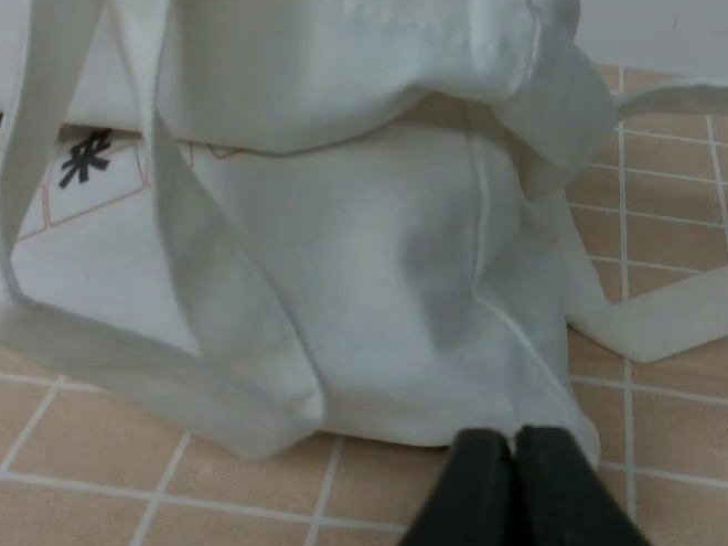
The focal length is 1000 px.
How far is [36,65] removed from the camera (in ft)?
0.813

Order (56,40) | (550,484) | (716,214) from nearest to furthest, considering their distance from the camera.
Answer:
(550,484) < (56,40) < (716,214)

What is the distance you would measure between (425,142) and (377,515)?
0.111 metres

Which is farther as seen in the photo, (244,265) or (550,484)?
(244,265)

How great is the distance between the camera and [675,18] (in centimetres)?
53.9

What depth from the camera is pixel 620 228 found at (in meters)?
0.428

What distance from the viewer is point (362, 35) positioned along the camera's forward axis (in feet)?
0.874

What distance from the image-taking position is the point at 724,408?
34.1 cm

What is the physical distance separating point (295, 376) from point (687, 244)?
21.8 cm

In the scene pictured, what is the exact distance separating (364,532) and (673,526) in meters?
0.094

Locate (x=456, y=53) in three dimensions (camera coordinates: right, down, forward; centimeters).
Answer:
(2.5, -5.9, 26.6)

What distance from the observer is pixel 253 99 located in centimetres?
27.2

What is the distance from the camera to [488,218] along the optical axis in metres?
0.290

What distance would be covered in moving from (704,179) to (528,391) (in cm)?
22.8

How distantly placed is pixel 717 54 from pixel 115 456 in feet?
1.307

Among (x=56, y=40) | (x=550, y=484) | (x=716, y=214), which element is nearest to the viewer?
(x=550, y=484)

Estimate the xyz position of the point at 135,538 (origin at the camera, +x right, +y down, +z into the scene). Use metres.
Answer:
(-0.064, 0.075, 0.296)

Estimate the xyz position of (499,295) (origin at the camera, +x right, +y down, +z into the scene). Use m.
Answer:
(0.040, 0.007, 0.293)

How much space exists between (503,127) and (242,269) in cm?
8.9

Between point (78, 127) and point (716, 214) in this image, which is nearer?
point (78, 127)

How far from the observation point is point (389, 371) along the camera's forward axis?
0.897ft

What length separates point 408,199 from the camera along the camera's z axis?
0.912 feet
